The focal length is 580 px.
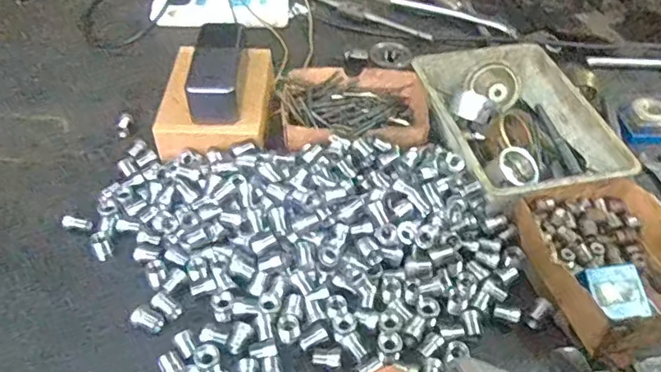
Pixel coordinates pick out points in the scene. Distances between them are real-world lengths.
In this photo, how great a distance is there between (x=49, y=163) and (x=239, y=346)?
1.142ft

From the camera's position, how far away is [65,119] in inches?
28.76

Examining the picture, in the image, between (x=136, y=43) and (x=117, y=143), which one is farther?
(x=136, y=43)

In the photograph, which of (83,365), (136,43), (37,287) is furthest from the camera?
(136,43)

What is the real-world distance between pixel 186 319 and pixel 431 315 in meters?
0.22

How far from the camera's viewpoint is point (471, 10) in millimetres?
933

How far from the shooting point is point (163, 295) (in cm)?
53.0

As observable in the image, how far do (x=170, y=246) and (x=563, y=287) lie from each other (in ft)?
1.23

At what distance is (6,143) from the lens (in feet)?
2.28

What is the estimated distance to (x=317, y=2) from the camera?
0.93m

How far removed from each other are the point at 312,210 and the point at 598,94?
0.45m

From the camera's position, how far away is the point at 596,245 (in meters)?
0.58

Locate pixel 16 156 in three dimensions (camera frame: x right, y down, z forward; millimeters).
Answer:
(-366, -34, 680)

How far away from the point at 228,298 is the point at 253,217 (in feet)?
0.27

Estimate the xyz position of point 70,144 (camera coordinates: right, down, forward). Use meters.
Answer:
(-0.313, -0.050, 0.701)

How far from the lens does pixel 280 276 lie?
539 mm

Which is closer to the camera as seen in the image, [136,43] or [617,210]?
[617,210]

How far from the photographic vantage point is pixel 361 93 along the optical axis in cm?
73.4

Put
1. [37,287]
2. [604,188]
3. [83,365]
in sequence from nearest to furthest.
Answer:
[83,365]
[37,287]
[604,188]

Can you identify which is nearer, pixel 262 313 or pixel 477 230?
pixel 262 313

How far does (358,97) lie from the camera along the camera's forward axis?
0.73 metres

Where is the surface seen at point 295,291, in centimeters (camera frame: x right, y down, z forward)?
(-3.2, 9.8, 53.2)

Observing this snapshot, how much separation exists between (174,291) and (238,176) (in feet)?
0.42
